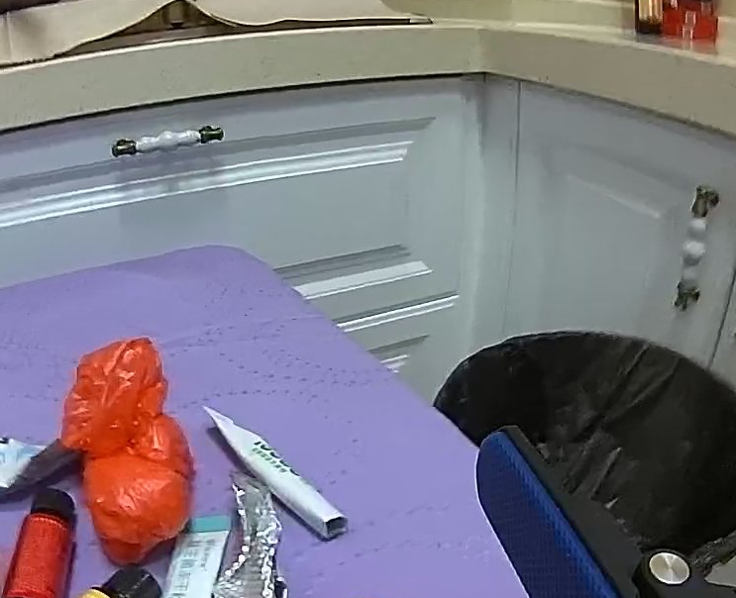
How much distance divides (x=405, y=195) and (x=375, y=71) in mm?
172

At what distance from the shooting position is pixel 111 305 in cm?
42.0

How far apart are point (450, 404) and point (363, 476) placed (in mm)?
199

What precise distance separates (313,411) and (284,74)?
431mm

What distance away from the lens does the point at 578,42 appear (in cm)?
56.7

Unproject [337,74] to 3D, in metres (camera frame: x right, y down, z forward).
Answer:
(-0.028, -0.250, 0.649)

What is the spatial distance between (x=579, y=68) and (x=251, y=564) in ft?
1.857

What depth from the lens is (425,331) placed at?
0.894 metres

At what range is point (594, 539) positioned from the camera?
85 millimetres

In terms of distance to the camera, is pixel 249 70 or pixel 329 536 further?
pixel 249 70

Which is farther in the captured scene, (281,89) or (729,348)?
(281,89)

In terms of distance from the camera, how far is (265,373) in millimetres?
349

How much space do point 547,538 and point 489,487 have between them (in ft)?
0.075

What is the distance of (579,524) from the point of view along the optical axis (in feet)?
0.290

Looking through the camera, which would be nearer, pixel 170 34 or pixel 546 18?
pixel 170 34

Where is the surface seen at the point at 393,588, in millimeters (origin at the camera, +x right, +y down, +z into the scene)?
(15, 113, 221)

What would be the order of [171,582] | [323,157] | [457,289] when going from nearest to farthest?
[171,582] → [323,157] → [457,289]

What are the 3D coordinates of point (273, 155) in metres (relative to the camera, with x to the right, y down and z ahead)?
(-0.105, -0.164, 0.677)

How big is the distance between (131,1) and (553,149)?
52.5 cm

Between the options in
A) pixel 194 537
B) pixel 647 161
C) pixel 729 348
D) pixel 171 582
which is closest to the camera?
pixel 171 582

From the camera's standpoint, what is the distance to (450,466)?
28.6 cm

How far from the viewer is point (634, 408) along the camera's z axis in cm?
50.6

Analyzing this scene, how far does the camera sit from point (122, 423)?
0.231 meters
